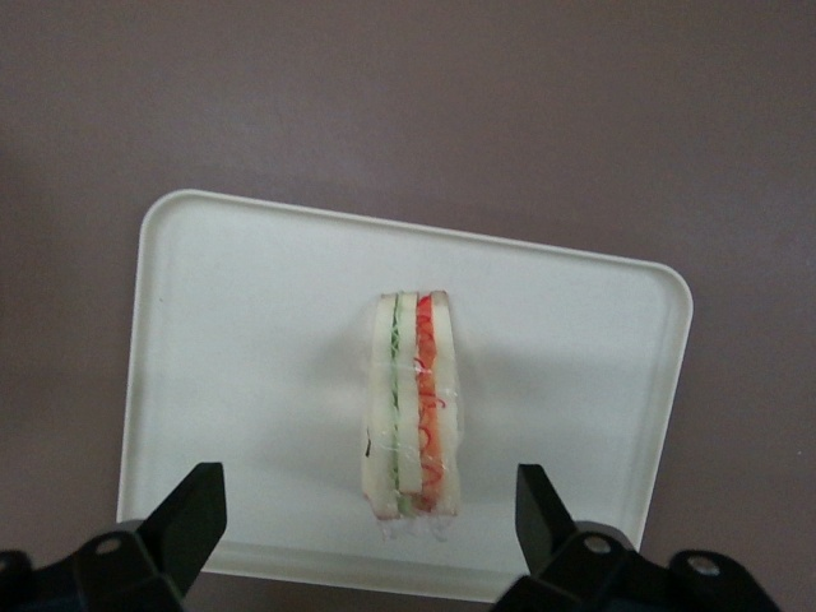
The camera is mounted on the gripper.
The arm brings its fingertips to the tray at 230,333 by translating the gripper 11.3 centimetres left, 0.8 centimetres up and 18.5 centimetres forward.
